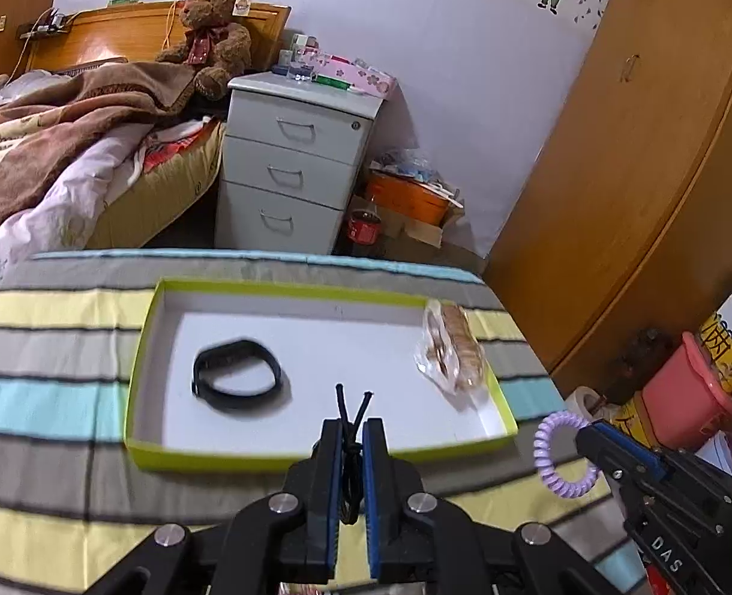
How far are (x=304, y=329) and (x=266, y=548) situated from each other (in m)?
0.262

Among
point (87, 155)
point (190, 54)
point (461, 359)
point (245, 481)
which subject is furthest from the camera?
point (190, 54)

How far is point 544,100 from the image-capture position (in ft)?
3.749

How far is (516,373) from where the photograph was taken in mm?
362

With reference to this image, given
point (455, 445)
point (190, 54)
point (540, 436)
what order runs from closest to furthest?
point (540, 436), point (455, 445), point (190, 54)

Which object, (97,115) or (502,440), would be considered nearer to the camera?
(502,440)

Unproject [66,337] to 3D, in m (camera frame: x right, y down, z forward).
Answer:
(-0.241, 0.026, 0.225)

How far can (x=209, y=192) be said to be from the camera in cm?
105.3

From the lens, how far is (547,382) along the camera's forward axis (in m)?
0.366

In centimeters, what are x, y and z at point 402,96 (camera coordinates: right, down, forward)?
(13.9, -74.3, 121.8)

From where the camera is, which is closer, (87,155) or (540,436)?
(540,436)

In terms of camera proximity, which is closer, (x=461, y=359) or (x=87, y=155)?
(x=461, y=359)

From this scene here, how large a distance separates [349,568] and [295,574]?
6.30 inches

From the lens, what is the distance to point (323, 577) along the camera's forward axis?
57 millimetres

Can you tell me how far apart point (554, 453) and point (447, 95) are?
1278mm

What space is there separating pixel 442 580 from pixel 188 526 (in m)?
0.184

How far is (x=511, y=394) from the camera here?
0.336 metres

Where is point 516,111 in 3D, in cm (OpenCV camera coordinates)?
(57.0, -71.4, 119.0)

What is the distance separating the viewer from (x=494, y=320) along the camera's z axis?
0.422 meters

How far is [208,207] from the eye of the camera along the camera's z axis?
1086 millimetres

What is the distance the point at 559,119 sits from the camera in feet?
3.682

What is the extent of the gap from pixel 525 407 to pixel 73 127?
3.178 ft

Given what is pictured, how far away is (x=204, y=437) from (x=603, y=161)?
3.435ft
